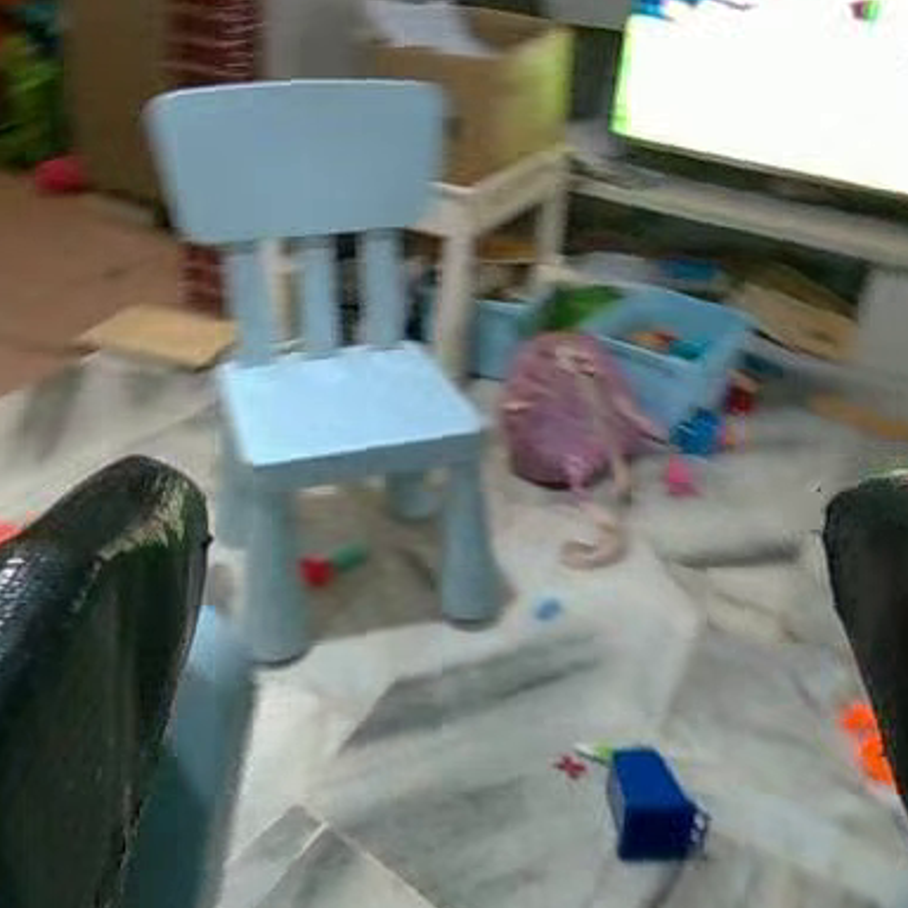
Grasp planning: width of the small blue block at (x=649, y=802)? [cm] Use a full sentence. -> The estimated width of the small blue block at (x=649, y=802) is 8.6 centimeters.
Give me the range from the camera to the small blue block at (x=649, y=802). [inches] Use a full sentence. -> The camera is separated from the small blue block at (x=649, y=802) by 39.6 inches.
